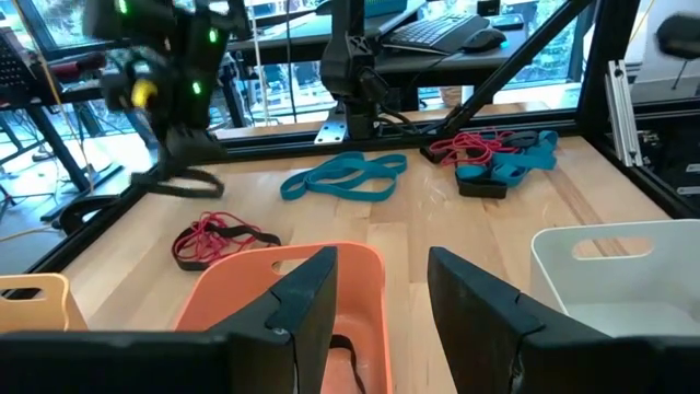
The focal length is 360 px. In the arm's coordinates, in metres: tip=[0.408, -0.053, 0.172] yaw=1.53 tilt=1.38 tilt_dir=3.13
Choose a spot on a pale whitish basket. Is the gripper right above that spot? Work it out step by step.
Pale whitish basket: pixel (630, 294)
Spot straight below the gripper: below the picture
Gap right in the picture ≈ 0.197 m
Gap up in the picture ≈ 0.123 m
Picture right, in the arm's axes = (cos(yaw), sin(yaw)) = (cos(1.53), sin(1.53)) = (0.041, 0.999)
Picture up, in the arm's axes = (-sin(yaw), cos(yaw)) = (-0.999, 0.041)
Move = gap right × picture right + gap up × picture up = 0.197 × (0.041, 0.999) + 0.123 × (-0.999, 0.041) = (-0.115, 0.202) m
Goal = tip + move = (0.408, -0.053) + (-0.115, 0.202) = (0.293, 0.149) m
Length of the move = √((-0.115)² + 0.202²) = 0.232 m
Lined up (within 0.02 m)? 0.232 ≥ 0.02, so no
